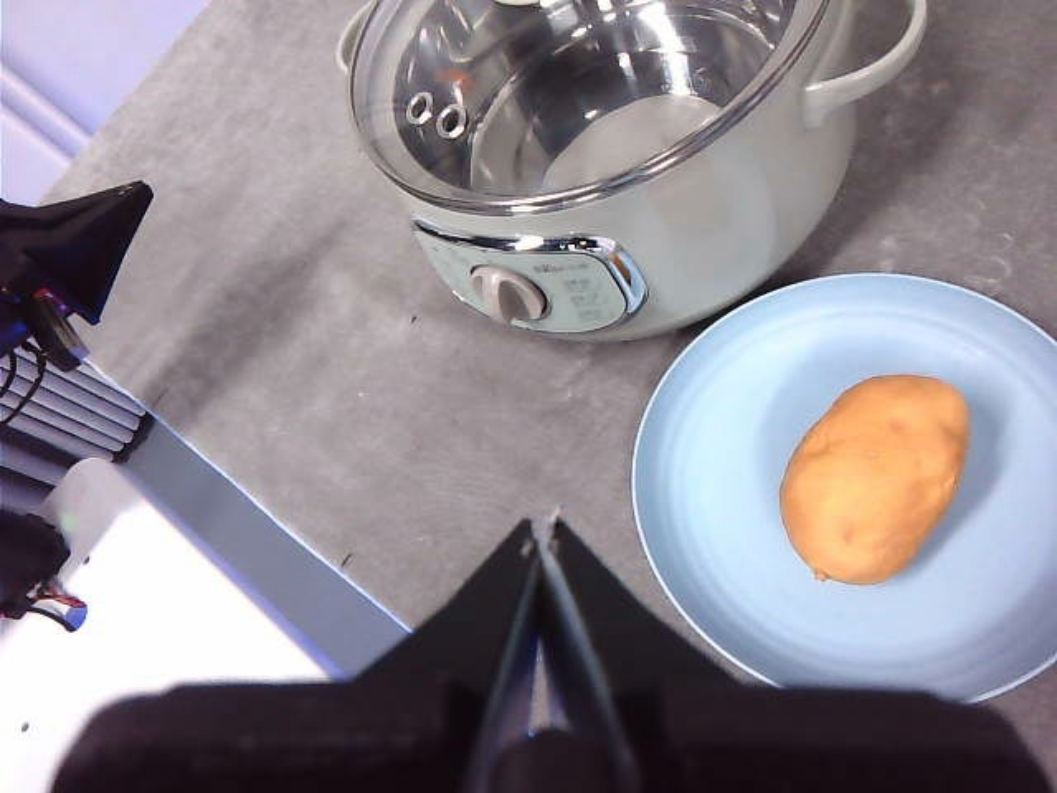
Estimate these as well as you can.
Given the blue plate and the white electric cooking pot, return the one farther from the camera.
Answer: The white electric cooking pot is the farther one.
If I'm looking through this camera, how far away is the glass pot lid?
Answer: About 452 mm from the camera.
